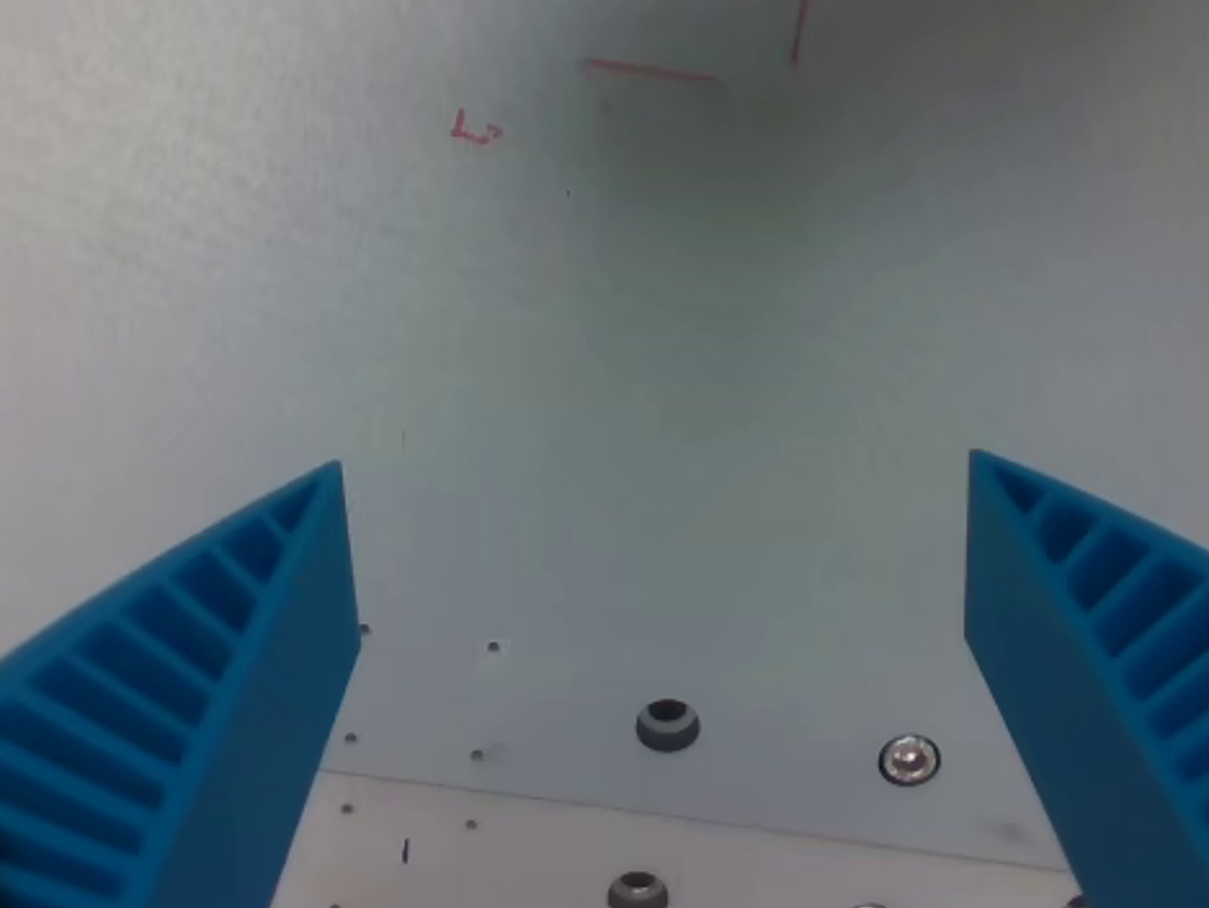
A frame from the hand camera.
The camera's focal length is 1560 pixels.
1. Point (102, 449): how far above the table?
0.0 cm
